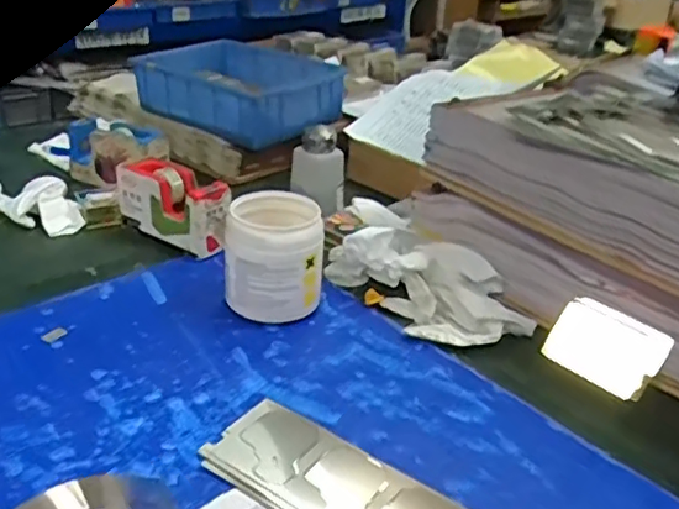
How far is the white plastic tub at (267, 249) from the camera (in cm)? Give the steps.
Opposite edges: (273, 190), (273, 324)
Real size ~ 13.5 cm
Size in the image = 324 - 190 = 134 px
Focal length ~ 690 px
Depth = focal length * real size / size in the image = 690 * 13.5 / 134 = 69.5 cm
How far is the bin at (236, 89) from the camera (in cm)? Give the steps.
Opposite edges: (128, 62), (342, 111)
Real size ~ 33.6 cm
Size in the image = sqrt((342 - 128)**2 + (111 - 62)**2) = 220 px
Depth = focal length * real size / size in the image = 690 * 33.6 / 220 = 105.4 cm
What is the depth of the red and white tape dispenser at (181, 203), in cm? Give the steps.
Opposite edges: (117, 180), (224, 225)
Real size ~ 13.7 cm
Size in the image = sqrt((224 - 117)**2 + (225 - 180)**2) = 116 px
Depth = focal length * real size / size in the image = 690 * 13.7 / 116 = 81.5 cm
